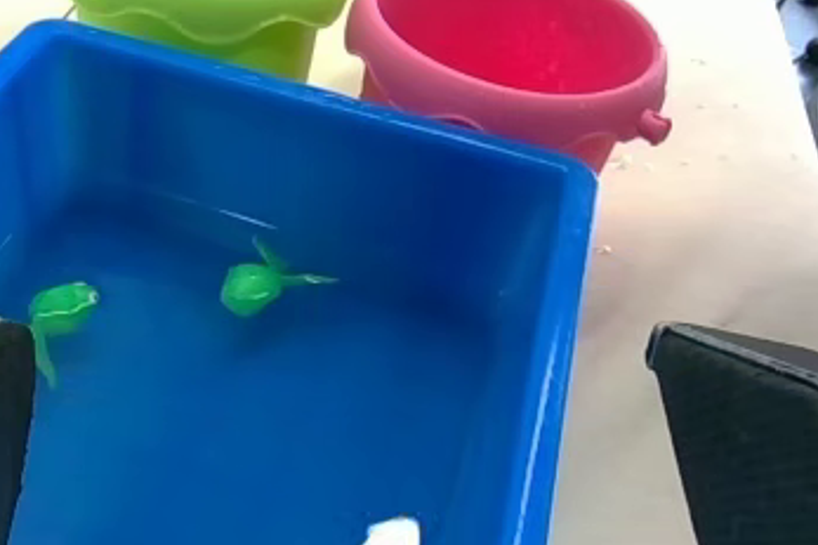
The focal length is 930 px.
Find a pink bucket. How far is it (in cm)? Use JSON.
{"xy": [475, 38], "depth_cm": 36.9}
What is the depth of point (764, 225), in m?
0.42
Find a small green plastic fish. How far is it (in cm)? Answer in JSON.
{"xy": [251, 286], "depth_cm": 30.9}
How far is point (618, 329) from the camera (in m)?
0.35
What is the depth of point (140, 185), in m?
0.32
